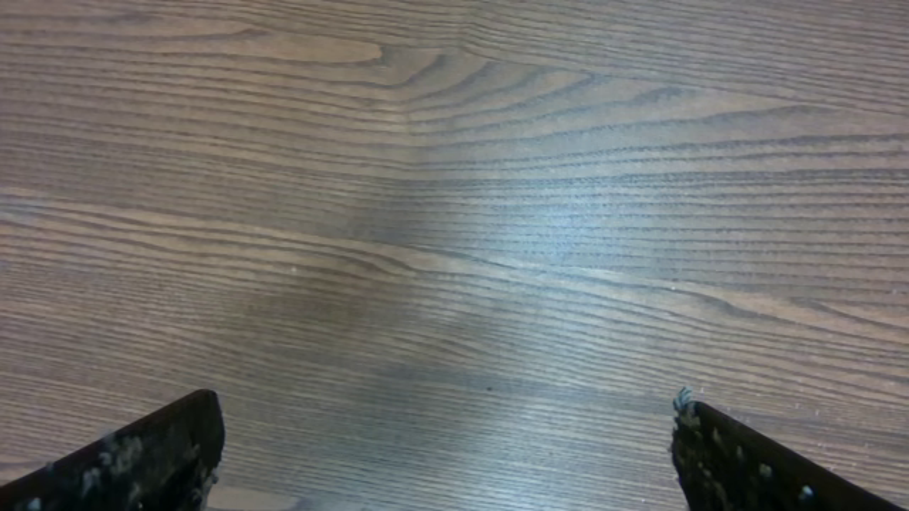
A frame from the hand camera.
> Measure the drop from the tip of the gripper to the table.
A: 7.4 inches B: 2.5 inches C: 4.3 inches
A
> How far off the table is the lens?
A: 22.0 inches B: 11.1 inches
B
